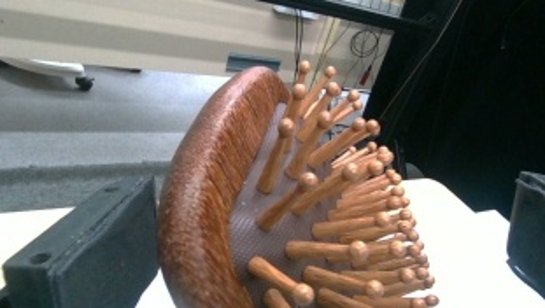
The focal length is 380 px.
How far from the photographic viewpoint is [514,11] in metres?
1.18

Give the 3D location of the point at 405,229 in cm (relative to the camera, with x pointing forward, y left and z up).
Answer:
(10.5, -3.8, -2.2)

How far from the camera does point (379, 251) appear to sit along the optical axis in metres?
0.10

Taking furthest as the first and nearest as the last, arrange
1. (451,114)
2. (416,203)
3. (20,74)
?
(20,74) → (451,114) → (416,203)

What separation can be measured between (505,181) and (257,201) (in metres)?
1.39

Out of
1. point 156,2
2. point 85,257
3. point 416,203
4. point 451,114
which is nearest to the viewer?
point 85,257

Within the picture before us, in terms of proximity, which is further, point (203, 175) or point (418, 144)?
point (418, 144)

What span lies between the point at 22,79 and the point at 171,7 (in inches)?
33.98

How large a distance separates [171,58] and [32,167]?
21.98 inches

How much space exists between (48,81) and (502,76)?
1788 millimetres

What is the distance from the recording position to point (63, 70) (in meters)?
1.62

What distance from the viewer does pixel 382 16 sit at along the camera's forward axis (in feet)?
3.71

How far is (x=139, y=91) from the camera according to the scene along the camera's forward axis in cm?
182.4

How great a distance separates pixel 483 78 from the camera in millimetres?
1290

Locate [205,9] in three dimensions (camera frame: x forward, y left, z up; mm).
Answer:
(1235, 210, 461)

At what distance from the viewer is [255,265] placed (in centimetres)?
8.5

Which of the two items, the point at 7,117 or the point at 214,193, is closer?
the point at 214,193

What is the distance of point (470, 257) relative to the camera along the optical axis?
0.40 metres

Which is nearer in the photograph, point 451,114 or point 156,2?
point 156,2

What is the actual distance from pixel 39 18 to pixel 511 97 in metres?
1.45

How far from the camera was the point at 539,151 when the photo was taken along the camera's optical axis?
113.4cm

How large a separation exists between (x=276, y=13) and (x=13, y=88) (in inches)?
43.05

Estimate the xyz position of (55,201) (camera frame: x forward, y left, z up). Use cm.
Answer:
(114.8, 64.0, -14.3)
